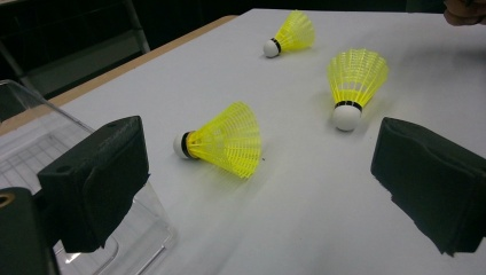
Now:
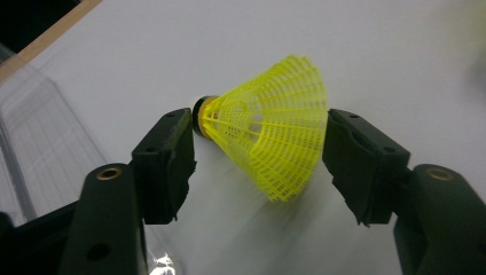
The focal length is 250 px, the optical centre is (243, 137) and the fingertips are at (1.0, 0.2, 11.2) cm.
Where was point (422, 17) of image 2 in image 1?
[304, 101]
